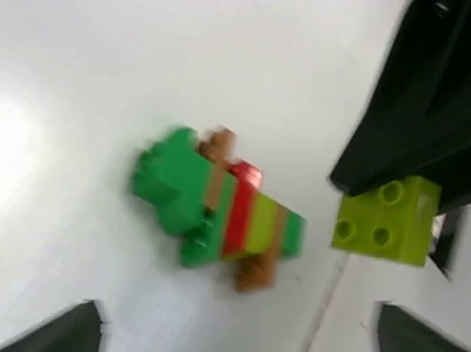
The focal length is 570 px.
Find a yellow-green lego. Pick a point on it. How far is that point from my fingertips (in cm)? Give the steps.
Where the fingertips would meet: pixel (236, 317), depth ≈ 14.9 cm
Yellow-green lego: pixel (383, 223), depth ≈ 20.2 cm
Forward = object depth - fingertip depth = 20.2 - 14.9 = 5.3 cm
Right of the fingertips ≈ 5.0 cm
Down from the fingertips ≈ -2.7 cm
Straight-line distance = √(forward² + right² + down²) = √(5.3² + 5.0² + (-2.7)²) = 7.8 cm
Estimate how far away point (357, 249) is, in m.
0.206
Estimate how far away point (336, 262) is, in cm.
48.3
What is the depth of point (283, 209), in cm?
41.3
